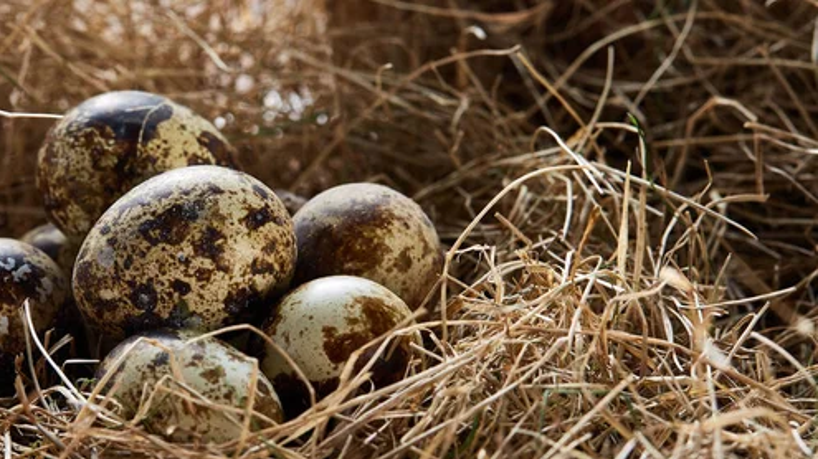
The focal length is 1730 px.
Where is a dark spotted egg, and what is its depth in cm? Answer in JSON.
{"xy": [185, 255], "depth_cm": 24.0}
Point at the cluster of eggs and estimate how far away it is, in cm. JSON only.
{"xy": [184, 274], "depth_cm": 24.0}
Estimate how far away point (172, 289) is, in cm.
24.0
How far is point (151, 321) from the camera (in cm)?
24.2
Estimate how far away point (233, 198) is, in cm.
24.3
